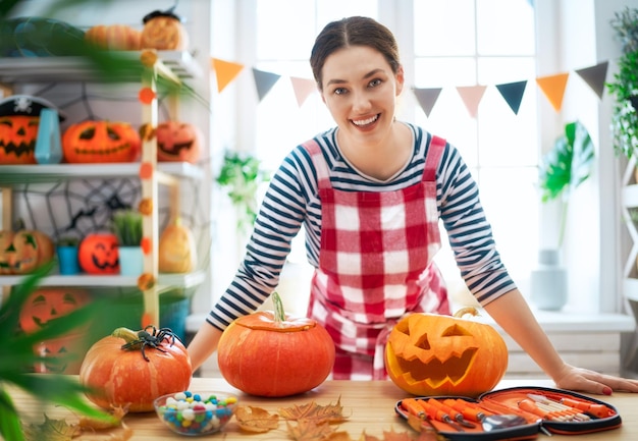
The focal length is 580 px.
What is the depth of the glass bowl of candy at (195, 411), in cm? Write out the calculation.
Edge pixels: (153, 403), (237, 405)
Actual size ≈ 10.6 cm
Size in the image = √((237 − 153)² + (405 − 403)²) = 84 px
Depth = focal length × actual size / size in the image = 580 × 10.6 / 84 = 73.2 cm
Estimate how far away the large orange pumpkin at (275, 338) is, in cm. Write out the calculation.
Edge pixels: (231, 323), (318, 386)
Actual size ≈ 16.9 cm
Size in the image = √((318 − 231)² + (386 − 323)²) = 107 px
Depth = focal length × actual size / size in the image = 580 × 16.9 / 107 = 91.6 cm
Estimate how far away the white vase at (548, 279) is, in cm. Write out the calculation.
Edge pixels: (549, 248), (548, 310)
Actual size ≈ 25.2 cm
Size in the image = √((549 − 548)² + (310 − 248)²) = 62 px
Depth = focal length × actual size / size in the image = 580 × 25.2 / 62 = 235.7 cm
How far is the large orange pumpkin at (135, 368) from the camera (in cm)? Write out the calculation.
Edge pixels: (80, 368), (191, 369)
Actual size ≈ 15.9 cm
Size in the image = √((191 − 80)² + (369 − 368)²) = 111 px
Depth = focal length × actual size / size in the image = 580 × 15.9 / 111 = 83.1 cm
